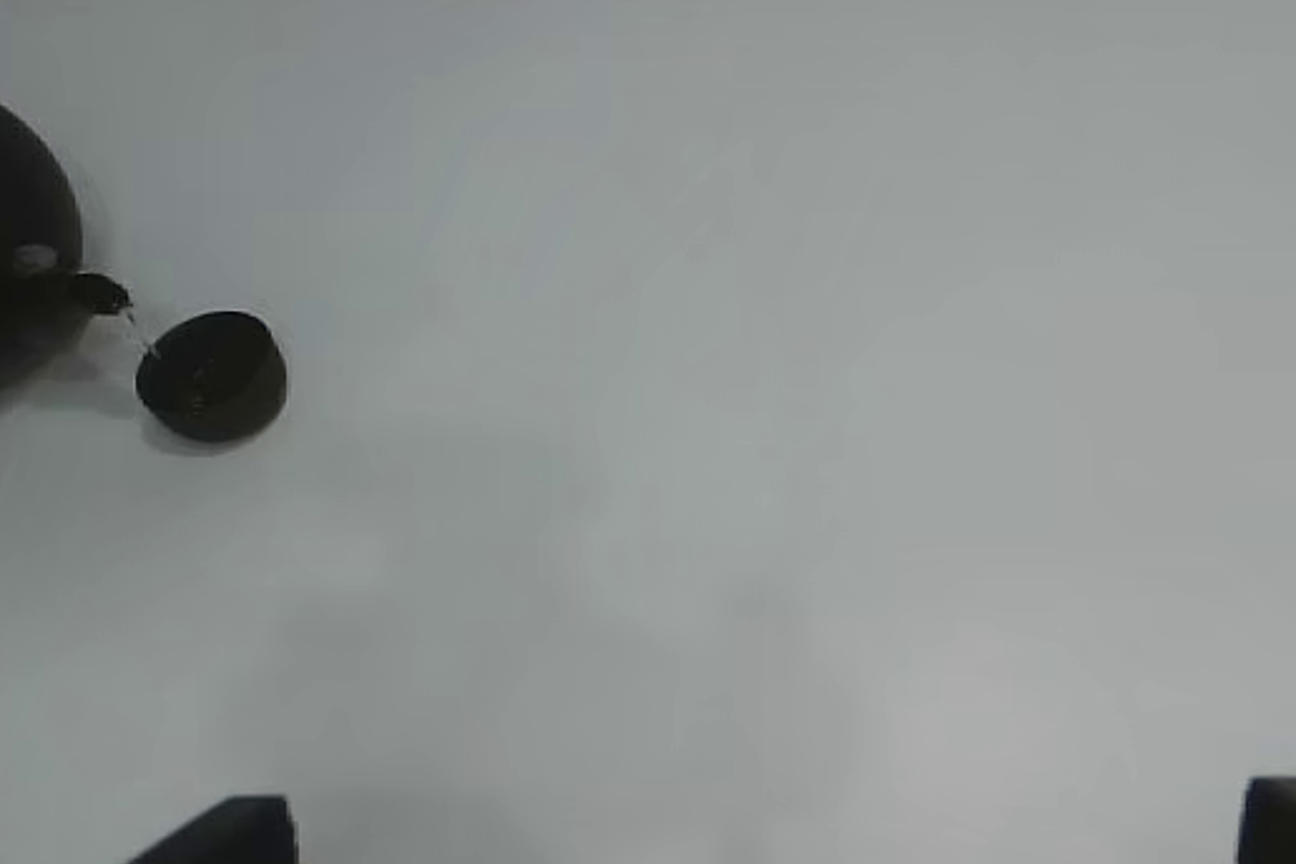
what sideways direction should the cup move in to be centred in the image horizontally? right
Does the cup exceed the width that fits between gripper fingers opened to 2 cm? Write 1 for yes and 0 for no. 1
